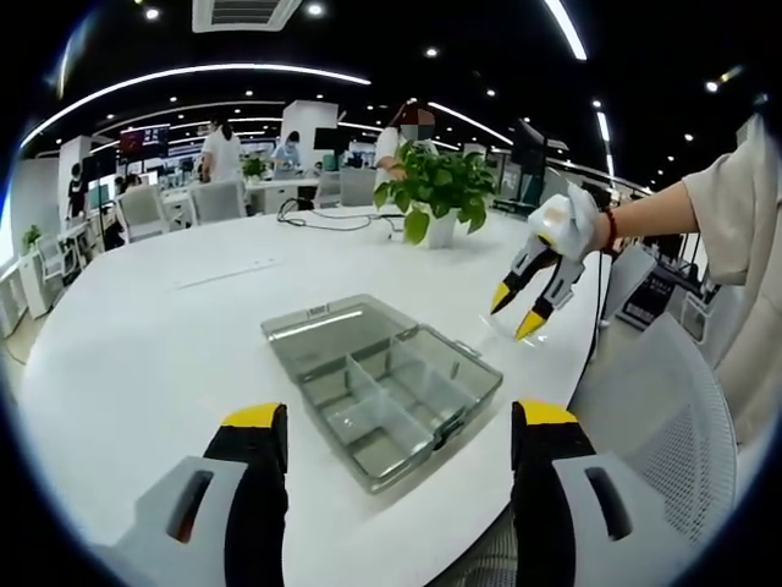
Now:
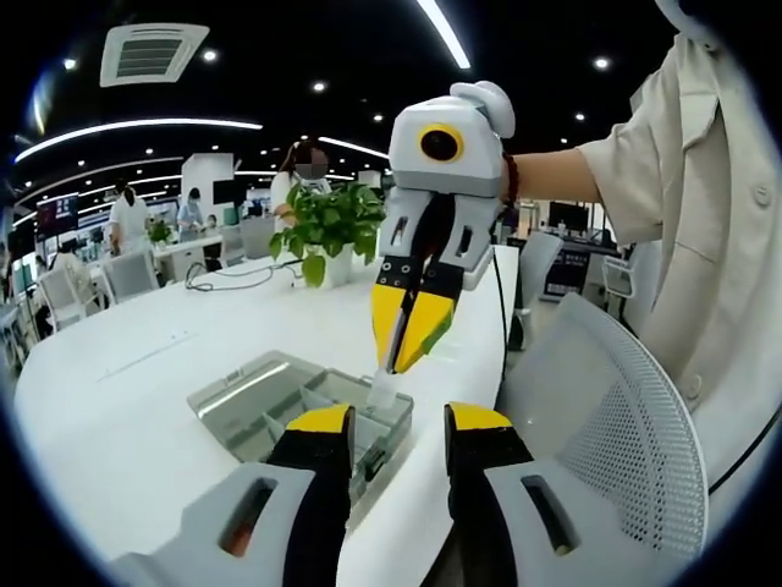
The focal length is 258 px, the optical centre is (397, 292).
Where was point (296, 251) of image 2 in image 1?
[401, 204]
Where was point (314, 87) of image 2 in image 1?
[427, 52]
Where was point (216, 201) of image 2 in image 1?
[317, 146]
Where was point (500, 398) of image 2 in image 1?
[575, 398]
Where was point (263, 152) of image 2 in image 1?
[369, 107]
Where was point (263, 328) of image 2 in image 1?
[354, 271]
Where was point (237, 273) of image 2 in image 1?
[333, 215]
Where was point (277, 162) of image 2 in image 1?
[384, 118]
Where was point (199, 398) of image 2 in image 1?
[275, 324]
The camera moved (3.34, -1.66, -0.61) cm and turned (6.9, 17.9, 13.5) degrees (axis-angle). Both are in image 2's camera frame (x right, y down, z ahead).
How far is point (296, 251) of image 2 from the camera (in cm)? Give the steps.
Match in image 1: (401, 204)
Lens distortion: small
Corrected for the turn = (401, 204) rotated by (-6.9, -17.9, -13.5) degrees = (302, 245)
Disparity in x = 302 − 296 = 6 px, too small to triangulate
Depth ≈ 67.1 cm
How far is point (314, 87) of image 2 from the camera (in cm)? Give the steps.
Match in image 1: (427, 52)
Lens distortion: too large to triangulate
Depth ≈ 286.0 cm
